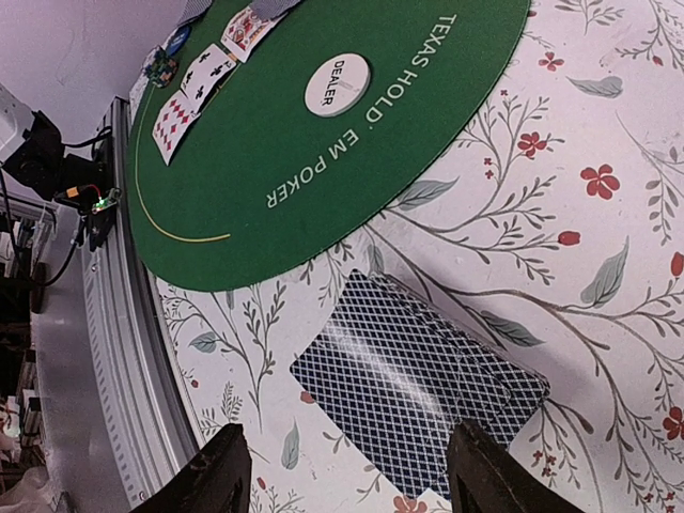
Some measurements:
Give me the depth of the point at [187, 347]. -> about 24.7 centimetres
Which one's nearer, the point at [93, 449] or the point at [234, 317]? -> the point at [234, 317]
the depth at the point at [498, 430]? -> about 11.2 centimetres
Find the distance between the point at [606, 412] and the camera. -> about 10.6 centimetres
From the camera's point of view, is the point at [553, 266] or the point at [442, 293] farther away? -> the point at [442, 293]
